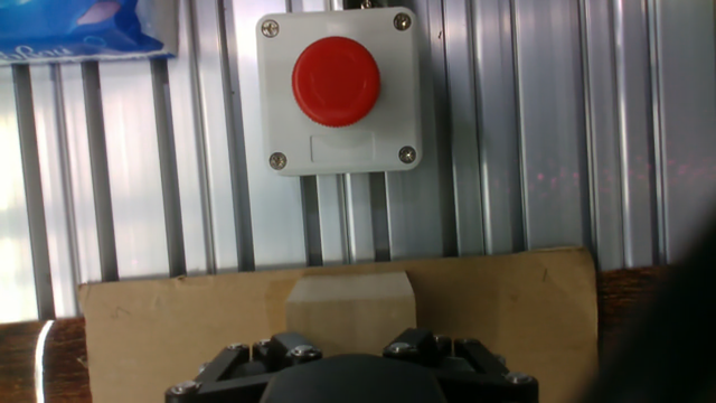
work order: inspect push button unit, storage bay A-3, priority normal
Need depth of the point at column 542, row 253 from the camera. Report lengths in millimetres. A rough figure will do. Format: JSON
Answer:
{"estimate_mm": 285}
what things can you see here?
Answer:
there's a red button on a grey box, part of a blue packet, a ridged metal surface, some brown cardboard and a black gripper.
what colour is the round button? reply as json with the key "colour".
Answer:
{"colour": "red"}
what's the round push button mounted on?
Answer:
it's on a light grey box with a screw in each corner.
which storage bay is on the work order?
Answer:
the storage bay is A-3.
